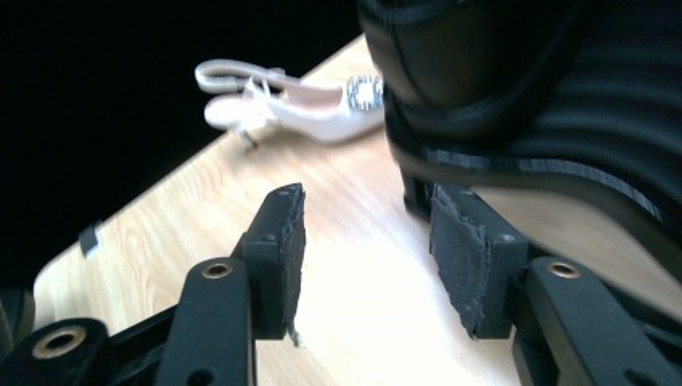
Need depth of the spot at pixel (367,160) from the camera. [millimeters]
370 mm

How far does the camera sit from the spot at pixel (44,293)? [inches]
15.7 in

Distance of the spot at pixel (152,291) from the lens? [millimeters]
348 mm

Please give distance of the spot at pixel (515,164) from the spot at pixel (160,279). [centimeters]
34.2 cm

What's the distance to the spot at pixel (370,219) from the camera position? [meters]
0.319 m

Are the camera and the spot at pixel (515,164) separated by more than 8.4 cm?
yes

